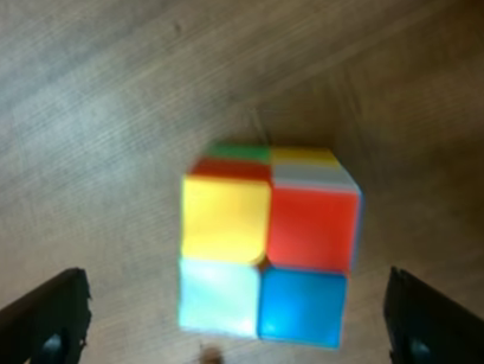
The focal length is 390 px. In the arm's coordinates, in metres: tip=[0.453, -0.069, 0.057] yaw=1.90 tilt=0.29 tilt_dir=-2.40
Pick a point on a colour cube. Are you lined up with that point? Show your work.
Colour cube: at (273, 198)
Spot straight below the gripper: (242, 255)
Error right in the image ≈ 0.008 m
Error up in the image ≈ 0.017 m
Image right, in the arm's axes = (cos(yaw), sin(yaw)) = (cos(1.90), sin(1.90)) = (-0.323, 0.946)
Image up, in the arm's axes = (-sin(yaw), cos(yaw)) = (-0.946, -0.323)
Move = error right × image right + error up × image up = 0.008 × (-0.323, 0.946) + 0.017 × (-0.946, -0.323) = (-0.019, 0.002) m
New position = tip + move = (0.453, -0.069) + (-0.019, 0.002) = (0.434, -0.067) m
Length of the move = √((-0.019)² + 0.002²) = 0.019 m
Lined up (within 0.02 m)? 0.019 < 0.02, so yes
